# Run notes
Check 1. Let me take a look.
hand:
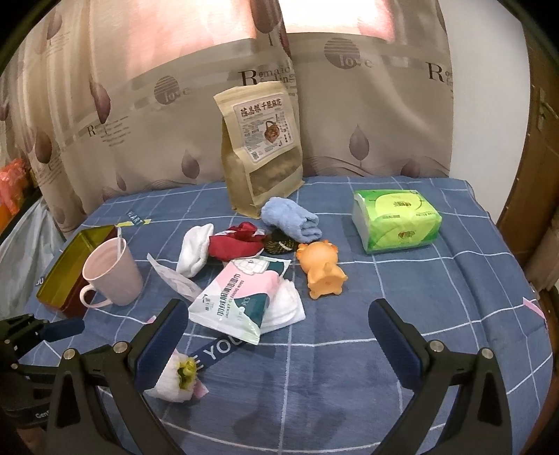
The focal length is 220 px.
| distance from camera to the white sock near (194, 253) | 0.291 m |
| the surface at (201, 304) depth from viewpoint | 0.216 m |
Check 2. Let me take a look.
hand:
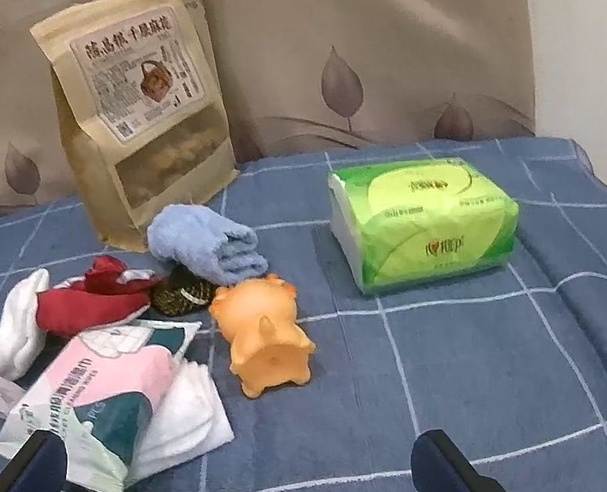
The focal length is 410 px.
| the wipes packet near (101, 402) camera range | 0.175 m |
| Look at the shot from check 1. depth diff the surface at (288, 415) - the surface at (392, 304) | -0.085 m |
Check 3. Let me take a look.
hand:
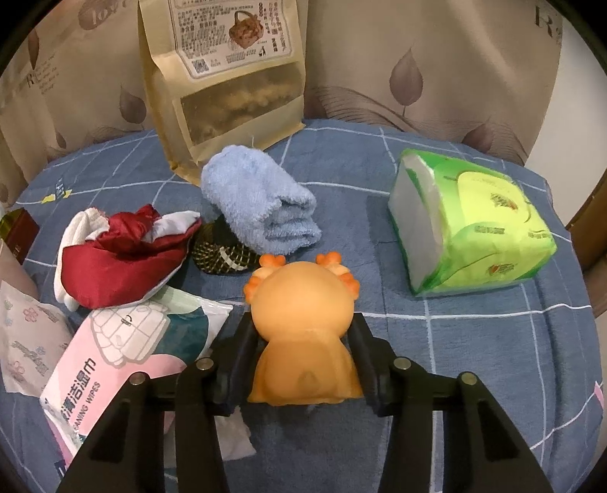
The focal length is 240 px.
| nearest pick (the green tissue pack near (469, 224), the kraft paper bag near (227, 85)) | The green tissue pack |
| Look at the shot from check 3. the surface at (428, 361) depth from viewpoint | 0.123 m |
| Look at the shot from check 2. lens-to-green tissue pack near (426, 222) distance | 0.281 m |
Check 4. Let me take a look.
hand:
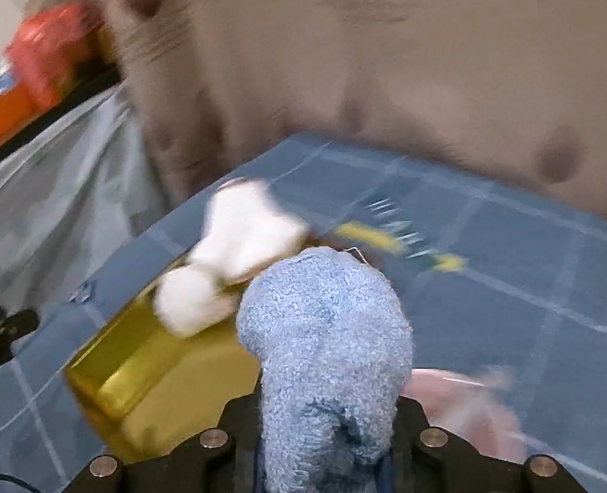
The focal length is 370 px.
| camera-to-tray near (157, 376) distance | 0.296 m |
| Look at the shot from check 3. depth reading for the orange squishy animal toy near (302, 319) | 0.096 m |
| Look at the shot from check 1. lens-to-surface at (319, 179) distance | 0.506 m |
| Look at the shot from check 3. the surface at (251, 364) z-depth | 0.088 m |
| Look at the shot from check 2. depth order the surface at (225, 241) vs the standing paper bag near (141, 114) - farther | The standing paper bag near (141, 114) |
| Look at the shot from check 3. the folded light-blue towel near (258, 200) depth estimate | 0.129 m |
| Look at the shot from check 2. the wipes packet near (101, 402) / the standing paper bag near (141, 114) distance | 0.281 m |
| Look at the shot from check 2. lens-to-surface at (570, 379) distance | 0.226 m |
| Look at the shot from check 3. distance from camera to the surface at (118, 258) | 0.100 m |
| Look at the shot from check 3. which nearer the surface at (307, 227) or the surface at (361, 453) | The surface at (361, 453) |
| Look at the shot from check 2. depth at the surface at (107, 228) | 0.391 m |
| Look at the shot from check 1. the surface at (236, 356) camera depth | 0.217 m |
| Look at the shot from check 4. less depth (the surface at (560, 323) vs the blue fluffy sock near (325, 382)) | The blue fluffy sock near (325, 382) |
